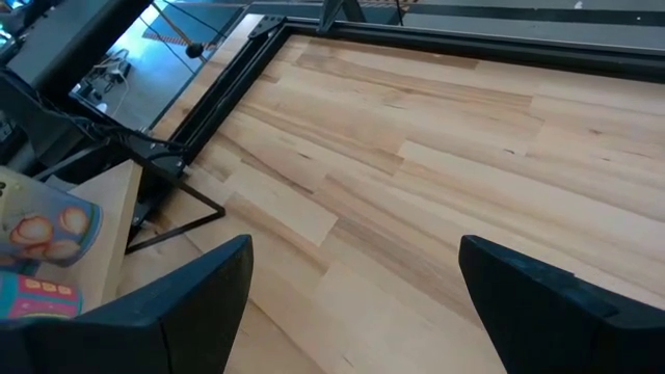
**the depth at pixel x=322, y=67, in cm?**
It's roughly 53.4 cm from the lens.

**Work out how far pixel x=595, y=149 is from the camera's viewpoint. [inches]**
Estimated at 12.0 in.

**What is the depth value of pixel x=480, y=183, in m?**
0.336 m.

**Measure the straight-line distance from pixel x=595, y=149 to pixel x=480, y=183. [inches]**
I'd say 4.0 in.

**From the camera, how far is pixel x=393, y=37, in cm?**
Estimated at 47.4 cm.

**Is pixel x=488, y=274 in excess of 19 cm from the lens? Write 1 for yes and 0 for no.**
0

